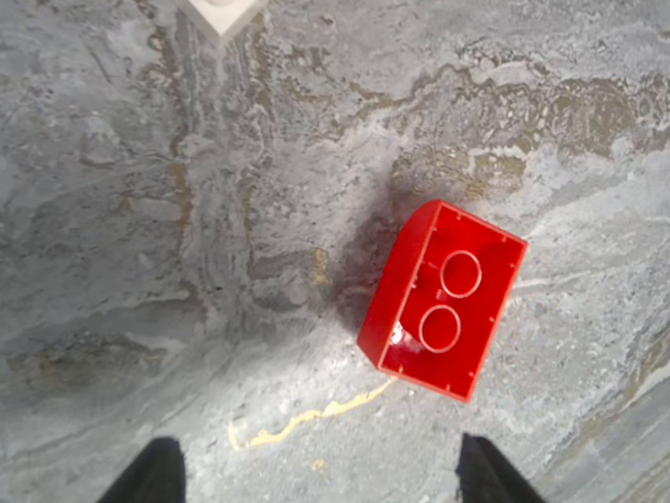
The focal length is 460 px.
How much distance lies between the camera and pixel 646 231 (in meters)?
0.178

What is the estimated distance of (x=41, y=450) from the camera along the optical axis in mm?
135

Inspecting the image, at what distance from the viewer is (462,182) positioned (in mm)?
155

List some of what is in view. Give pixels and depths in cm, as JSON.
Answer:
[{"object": "loose red brick", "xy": [442, 300], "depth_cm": 13.8}]

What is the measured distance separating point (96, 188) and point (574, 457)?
0.625 ft

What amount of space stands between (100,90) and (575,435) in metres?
0.198

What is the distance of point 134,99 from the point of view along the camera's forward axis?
12.5cm

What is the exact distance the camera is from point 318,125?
0.139 m

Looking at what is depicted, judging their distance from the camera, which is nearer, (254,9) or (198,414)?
(254,9)

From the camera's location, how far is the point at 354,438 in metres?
0.160

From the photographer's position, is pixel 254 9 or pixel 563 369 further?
pixel 563 369

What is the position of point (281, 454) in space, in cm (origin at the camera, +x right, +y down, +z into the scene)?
(-1.7, 6.0, 15.5)

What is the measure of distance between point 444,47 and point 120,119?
0.101 meters

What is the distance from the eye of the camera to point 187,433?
14.5 cm

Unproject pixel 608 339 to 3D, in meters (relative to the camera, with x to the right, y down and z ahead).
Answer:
(0.103, 0.030, 0.181)

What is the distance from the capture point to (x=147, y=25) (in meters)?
0.122

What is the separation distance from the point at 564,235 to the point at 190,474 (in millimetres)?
146

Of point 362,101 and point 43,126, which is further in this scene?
point 362,101
